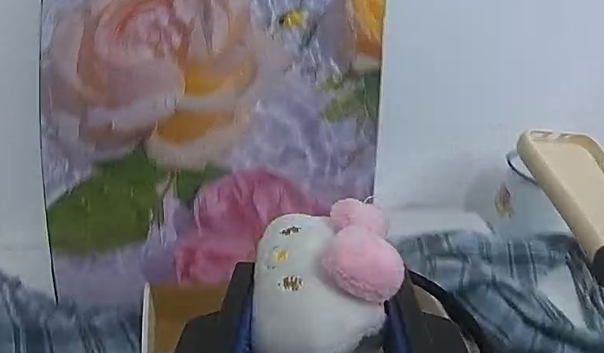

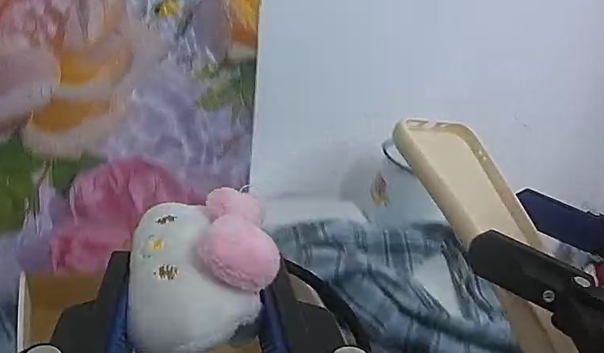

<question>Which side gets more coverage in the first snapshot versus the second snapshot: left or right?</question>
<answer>left</answer>
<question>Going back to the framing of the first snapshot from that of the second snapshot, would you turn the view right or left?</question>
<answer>left</answer>
